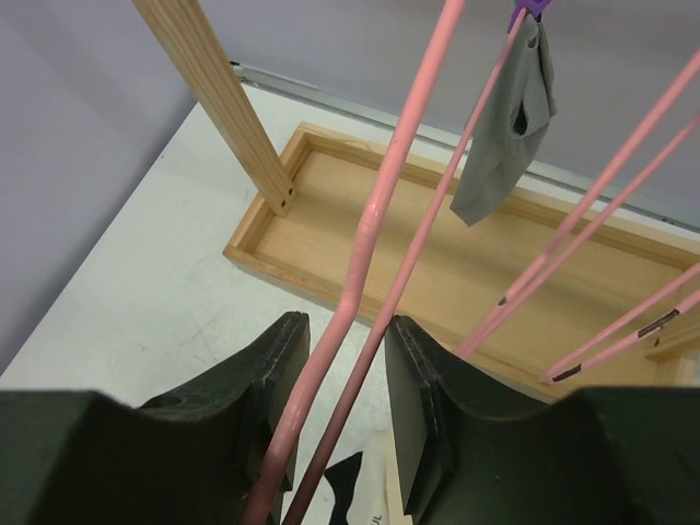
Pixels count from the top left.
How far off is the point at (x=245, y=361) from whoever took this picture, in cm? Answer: 9.5
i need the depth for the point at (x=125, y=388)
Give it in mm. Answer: 599
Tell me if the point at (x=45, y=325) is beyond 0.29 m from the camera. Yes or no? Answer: Yes
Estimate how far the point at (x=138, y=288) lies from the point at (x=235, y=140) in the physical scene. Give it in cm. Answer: 31.4
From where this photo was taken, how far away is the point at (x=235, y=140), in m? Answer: 0.482
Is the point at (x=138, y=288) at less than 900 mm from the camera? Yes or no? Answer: Yes
